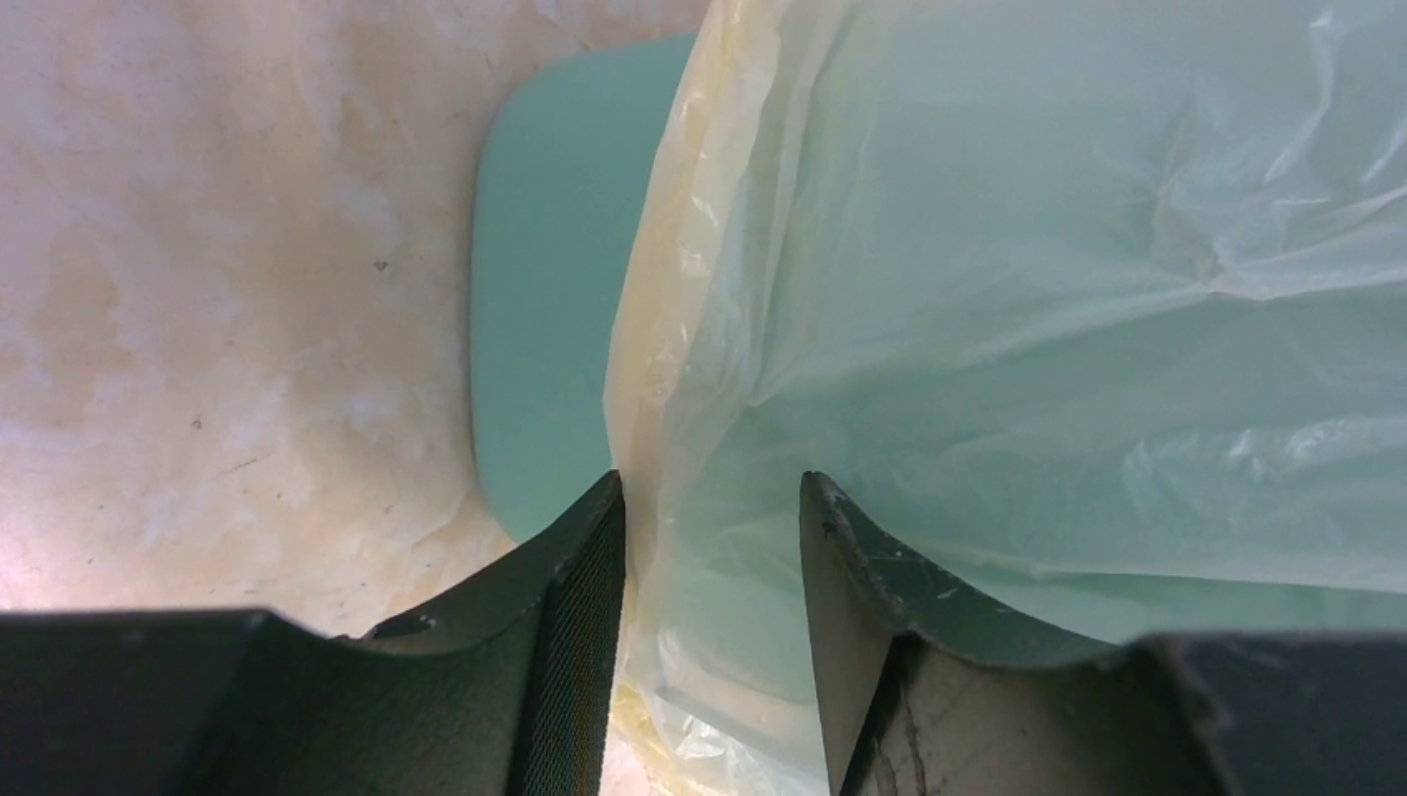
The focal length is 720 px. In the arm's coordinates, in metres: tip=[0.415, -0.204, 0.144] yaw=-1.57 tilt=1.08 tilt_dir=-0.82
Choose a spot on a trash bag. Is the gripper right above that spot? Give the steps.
Trash bag: pixel (1017, 274)
Where the gripper would land: (675, 480)
Offset right in the picture ≈ 0.051 m
Offset up in the picture ≈ 0.044 m
Picture right, in the arm's axes = (cos(yaw), sin(yaw)) = (cos(-1.57), sin(-1.57)) = (0.001, -1.000)
Picture up, in the arm's axes = (-sin(yaw), cos(yaw)) = (1.000, 0.001)
Move = offset right · picture right + offset up · picture up = 0.051 · (0.001, -1.000) + 0.044 · (1.000, 0.001) = (0.044, -0.051) m
New position = tip + move = (0.415, -0.204) + (0.044, -0.051) = (0.459, -0.255) m
Distance to move = √(0.044² + (-0.051)²) = 0.067 m
Lined up (within 0.02 m)? 0.067 ≥ 0.02, so no
